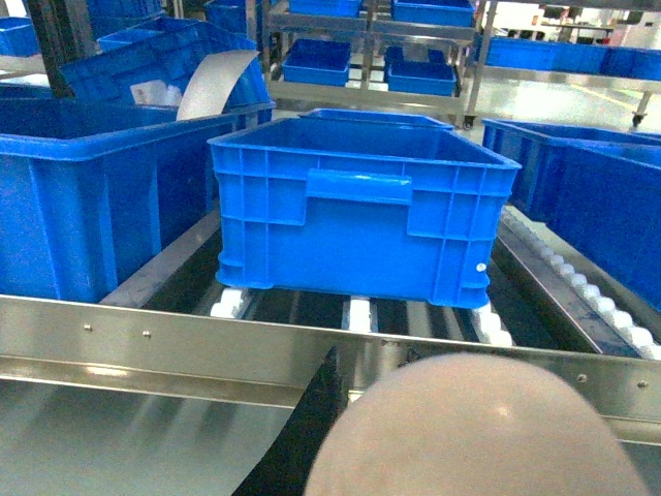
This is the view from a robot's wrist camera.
Operator: How far from the camera would you say the cream tray at (475, 434) is? No need to be exact.
Robot: 0.07 meters
Operator: How much greater is the camera distance to point (275, 385) than to point (319, 421)? No need to be exact.
Robot: 0.32 meters
Operator: From the camera's point of view, which is nearer: point (154, 235) or point (24, 164)?
Robot: point (24, 164)
